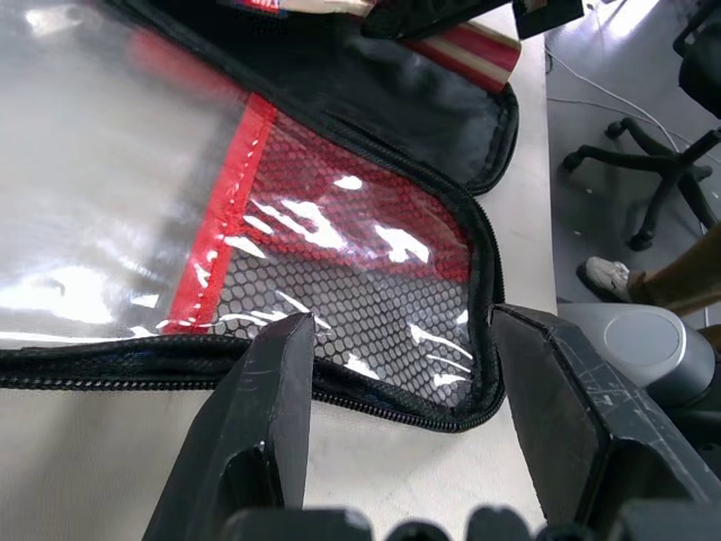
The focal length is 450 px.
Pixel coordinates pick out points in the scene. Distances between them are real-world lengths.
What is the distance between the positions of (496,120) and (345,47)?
0.092 metres

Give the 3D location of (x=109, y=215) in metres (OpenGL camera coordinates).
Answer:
(-0.091, 0.021, -0.159)

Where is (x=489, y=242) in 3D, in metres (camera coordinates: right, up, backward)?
(0.057, 0.014, -0.197)

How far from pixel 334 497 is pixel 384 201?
0.116 meters

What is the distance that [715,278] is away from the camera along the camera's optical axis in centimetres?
92.4

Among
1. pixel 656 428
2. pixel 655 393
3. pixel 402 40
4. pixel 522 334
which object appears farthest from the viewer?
pixel 655 393

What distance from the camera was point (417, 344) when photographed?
16.5 cm

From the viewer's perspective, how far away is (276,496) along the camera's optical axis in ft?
0.212

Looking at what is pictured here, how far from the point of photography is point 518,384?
0.090 meters

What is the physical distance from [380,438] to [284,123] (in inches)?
5.13

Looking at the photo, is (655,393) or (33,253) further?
(655,393)

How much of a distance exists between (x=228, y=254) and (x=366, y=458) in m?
0.081

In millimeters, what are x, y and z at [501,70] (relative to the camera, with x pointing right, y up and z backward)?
(73, 106, -229)

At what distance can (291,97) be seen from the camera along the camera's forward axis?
0.197 metres

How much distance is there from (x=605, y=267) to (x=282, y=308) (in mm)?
1119

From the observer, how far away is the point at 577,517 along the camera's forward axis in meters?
0.066

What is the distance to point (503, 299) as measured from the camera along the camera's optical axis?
0.183 metres

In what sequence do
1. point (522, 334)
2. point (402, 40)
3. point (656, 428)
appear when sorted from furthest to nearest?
point (402, 40)
point (522, 334)
point (656, 428)

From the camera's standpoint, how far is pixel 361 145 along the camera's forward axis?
199 millimetres

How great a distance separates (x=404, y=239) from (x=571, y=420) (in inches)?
4.92

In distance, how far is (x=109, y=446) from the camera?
129 millimetres

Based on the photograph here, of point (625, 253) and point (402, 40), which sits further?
point (625, 253)

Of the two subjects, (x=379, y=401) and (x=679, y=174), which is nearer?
(x=379, y=401)
